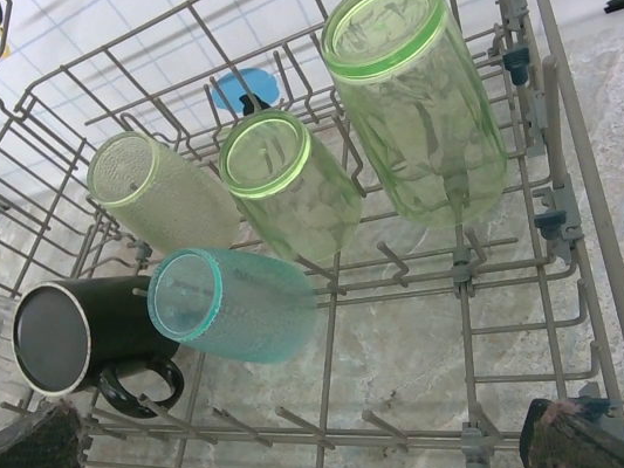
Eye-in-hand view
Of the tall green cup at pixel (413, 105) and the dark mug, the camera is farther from the dark mug.
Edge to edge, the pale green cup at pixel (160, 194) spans 0.07 meters.
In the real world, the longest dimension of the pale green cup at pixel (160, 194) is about 0.13 meters.
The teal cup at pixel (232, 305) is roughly 0.07 meters across.
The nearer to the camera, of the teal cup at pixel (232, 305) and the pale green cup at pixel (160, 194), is the teal cup.
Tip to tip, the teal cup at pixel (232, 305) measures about 0.11 meters.
